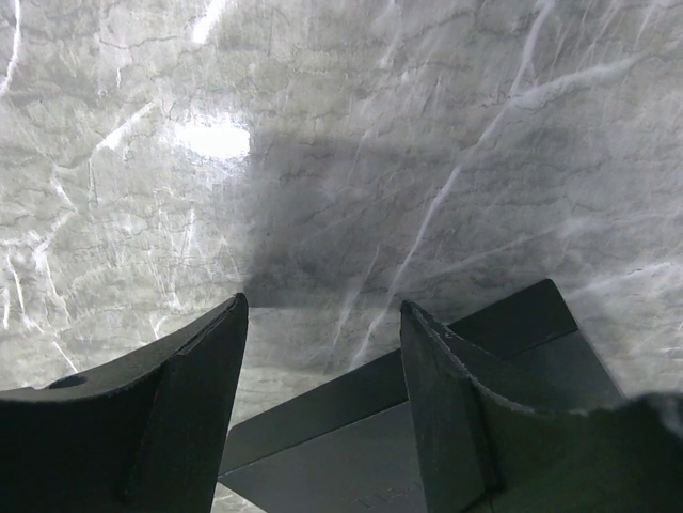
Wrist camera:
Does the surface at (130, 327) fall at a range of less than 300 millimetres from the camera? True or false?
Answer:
true
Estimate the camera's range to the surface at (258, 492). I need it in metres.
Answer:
0.187 metres
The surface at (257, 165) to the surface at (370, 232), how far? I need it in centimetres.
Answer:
4.1 centimetres
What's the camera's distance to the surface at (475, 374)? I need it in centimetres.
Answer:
8.3 centimetres
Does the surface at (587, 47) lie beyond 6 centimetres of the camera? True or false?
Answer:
true
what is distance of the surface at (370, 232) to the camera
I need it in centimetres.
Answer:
13.5 centimetres
